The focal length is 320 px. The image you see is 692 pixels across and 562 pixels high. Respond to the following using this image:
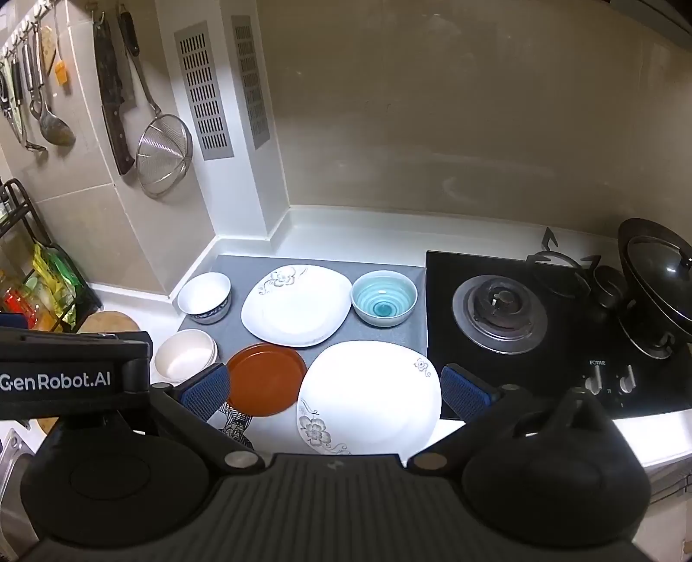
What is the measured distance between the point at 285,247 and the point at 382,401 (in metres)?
0.455

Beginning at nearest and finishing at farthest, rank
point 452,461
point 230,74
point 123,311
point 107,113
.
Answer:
1. point 452,461
2. point 107,113
3. point 230,74
4. point 123,311

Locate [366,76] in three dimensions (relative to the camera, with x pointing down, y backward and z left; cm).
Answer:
(-43.5, -55.4, -5.9)

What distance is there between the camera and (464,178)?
0.665 m

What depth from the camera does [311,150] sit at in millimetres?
700

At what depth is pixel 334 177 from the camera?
73.8 centimetres

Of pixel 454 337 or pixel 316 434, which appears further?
pixel 454 337

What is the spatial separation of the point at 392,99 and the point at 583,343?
2.063ft

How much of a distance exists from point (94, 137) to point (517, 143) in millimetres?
811

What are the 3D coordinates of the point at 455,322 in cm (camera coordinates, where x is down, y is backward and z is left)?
(6.2, -57.1, -21.8)

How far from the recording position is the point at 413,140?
2.079 ft

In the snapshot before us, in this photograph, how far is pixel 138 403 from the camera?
90mm

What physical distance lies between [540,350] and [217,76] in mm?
784

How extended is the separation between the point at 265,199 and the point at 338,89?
0.292 m

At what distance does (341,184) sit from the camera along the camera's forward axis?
748 millimetres

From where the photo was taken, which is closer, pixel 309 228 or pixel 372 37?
pixel 372 37

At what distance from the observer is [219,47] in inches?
16.92

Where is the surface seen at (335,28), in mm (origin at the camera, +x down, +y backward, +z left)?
(-523, -490, 5)

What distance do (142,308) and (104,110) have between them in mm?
452

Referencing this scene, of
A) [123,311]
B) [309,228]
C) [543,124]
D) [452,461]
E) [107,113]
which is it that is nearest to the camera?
[452,461]

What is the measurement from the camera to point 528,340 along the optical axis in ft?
1.689

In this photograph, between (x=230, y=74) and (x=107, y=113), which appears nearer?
(x=107, y=113)

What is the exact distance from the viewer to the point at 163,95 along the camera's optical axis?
18.71 inches
